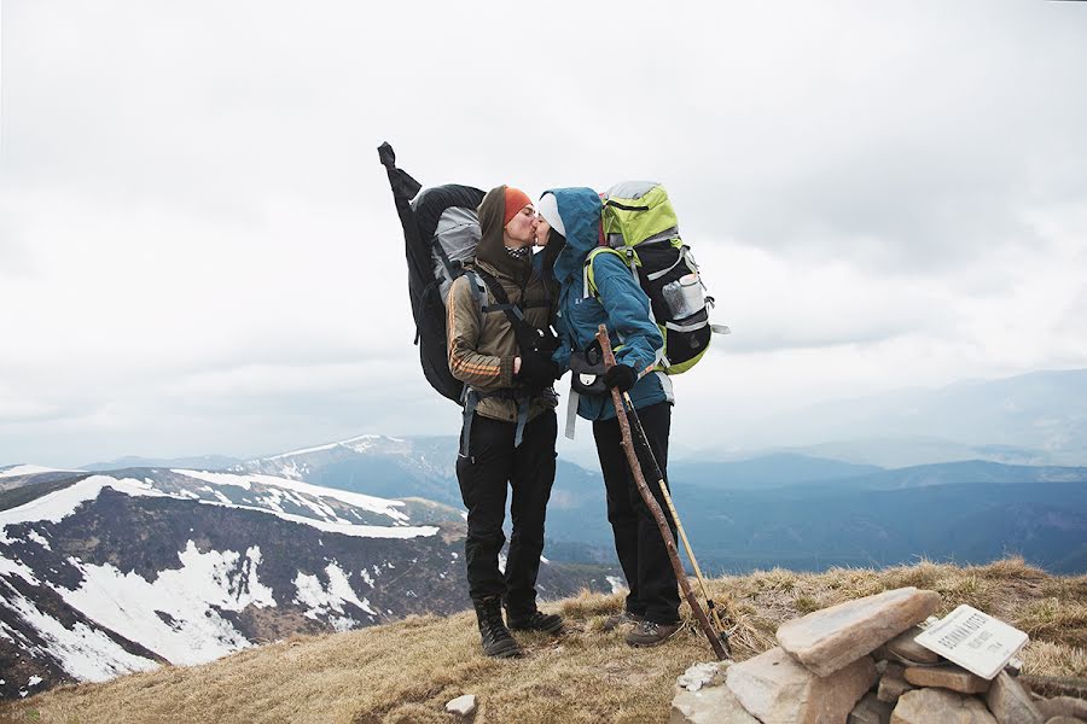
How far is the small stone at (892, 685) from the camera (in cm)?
418.0
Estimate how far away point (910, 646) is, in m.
4.133
